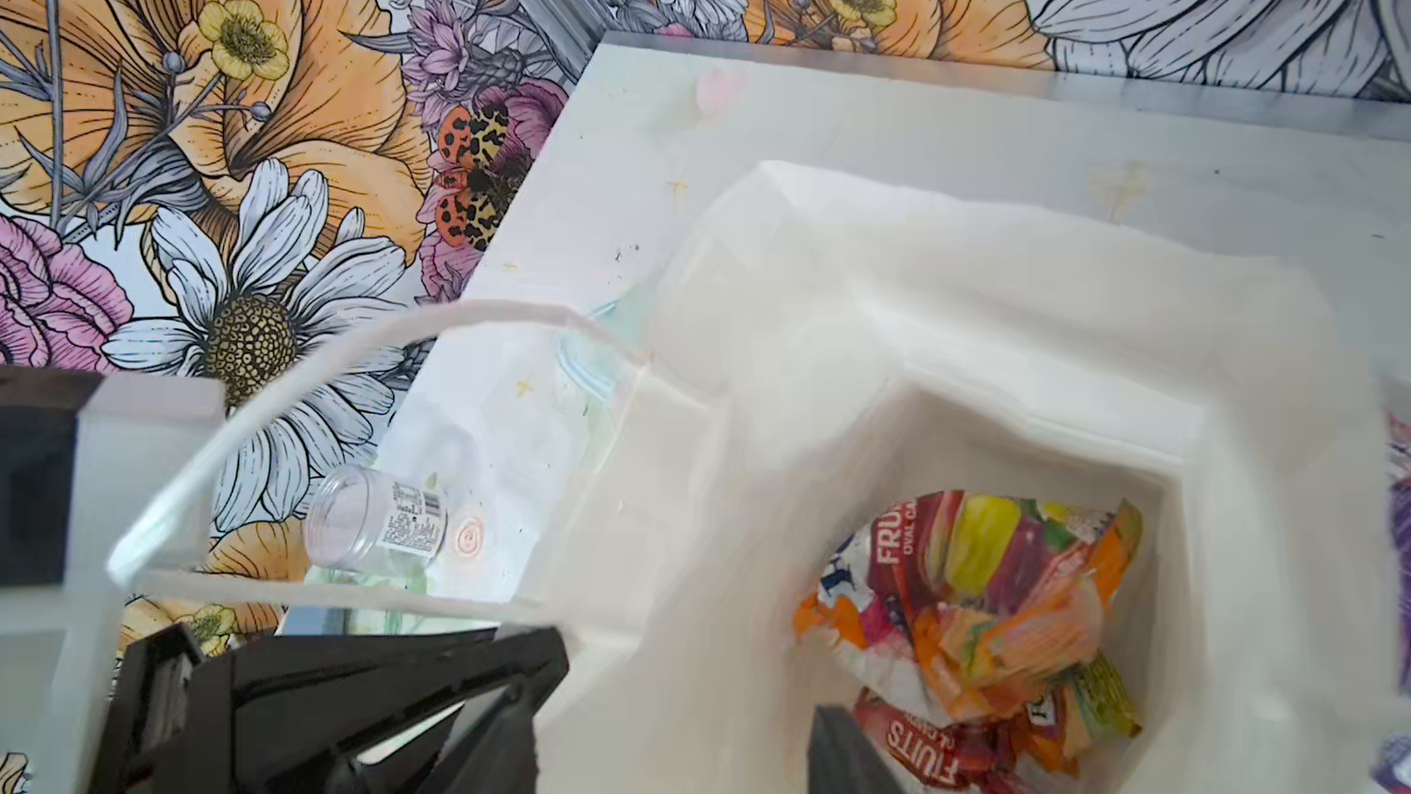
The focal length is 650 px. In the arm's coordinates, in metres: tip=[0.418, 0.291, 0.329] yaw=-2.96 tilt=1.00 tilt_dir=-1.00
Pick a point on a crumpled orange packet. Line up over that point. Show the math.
Crumpled orange packet: at (985, 611)
Going straight down, the gripper lands at: (942, 703)
Gap right in the image: about 0.024 m
Gap up in the image: about 0.033 m
Image right, in the arm's axes = (cos(yaw), sin(yaw)) = (cos(-2.96), sin(-2.96)) = (-0.984, -0.181)
Image up, in the arm's axes = (-sin(yaw), cos(yaw)) = (0.181, -0.984)
Move = gap right * image right + gap up * image up = 0.024 * (-0.984, -0.181) + 0.033 * (0.181, -0.984) = (-0.018, -0.037) m
Goal = tip + move = (0.418, 0.291) + (-0.018, -0.037) = (0.400, 0.254) m
Distance to move = sqrt((-0.018)^2 + (-0.037)^2) = 0.041 m
Already lined up (within 0.02 m)? 0.041 >= 0.02, so no
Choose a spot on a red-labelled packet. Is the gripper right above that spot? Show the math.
Red-labelled packet: at (935, 783)
Going straight down, the gripper lands at: (942, 703)
Gap right in the image: about -0.012 m
Gap up in the image: about -0.031 m
Image right, in the arm's axes = (cos(yaw), sin(yaw)) = (cos(-2.96), sin(-2.96)) = (-0.984, -0.181)
Image up, in the arm's axes = (-sin(yaw), cos(yaw)) = (0.181, -0.984)
Move = gap right * image right + gap up * image up = -0.012 * (-0.984, -0.181) + (-0.031) * (0.181, -0.984) = (0.006, 0.033) m
Goal = tip + move = (0.418, 0.291) + (0.006, 0.033) = (0.424, 0.324) m
Distance to move = sqrt(0.006^2 + 0.033^2) = 0.034 m
Lined up (within 0.02 m)? 0.034 >= 0.02, so no
